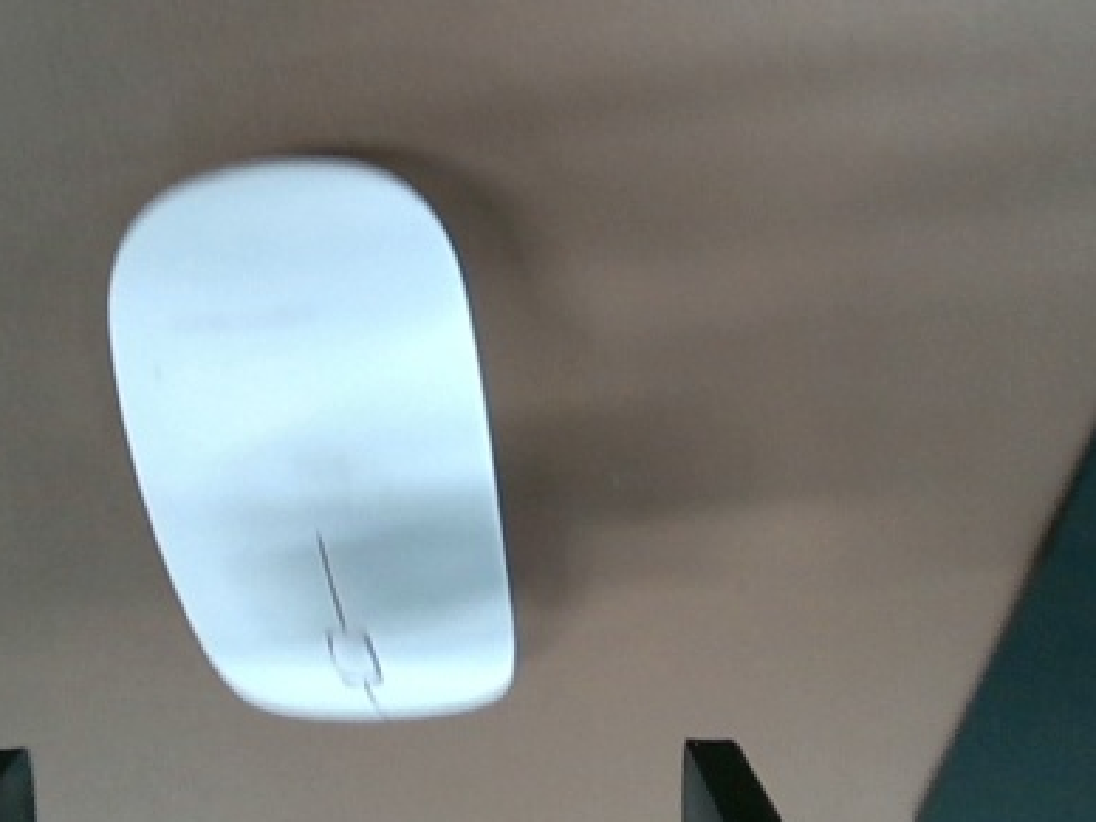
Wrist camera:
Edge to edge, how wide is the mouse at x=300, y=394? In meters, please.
Close to 0.059 meters.
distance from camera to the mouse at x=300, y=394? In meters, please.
Its depth is about 0.175 meters.
